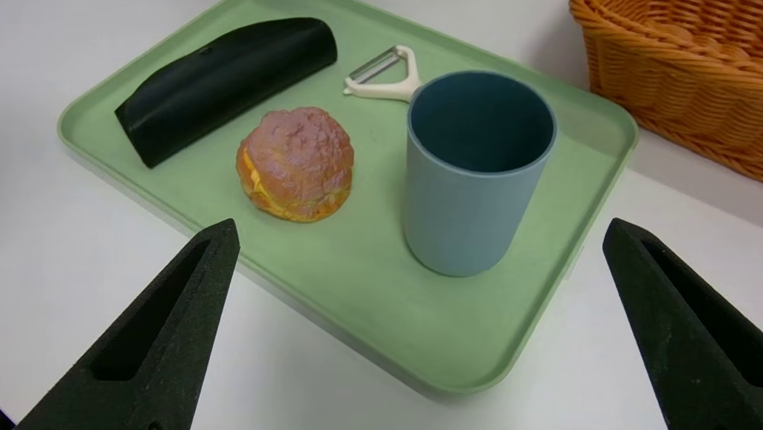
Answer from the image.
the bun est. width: 7.5 cm
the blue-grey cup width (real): 6.5 cm
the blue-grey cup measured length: 11.4 cm
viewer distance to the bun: 28.6 cm
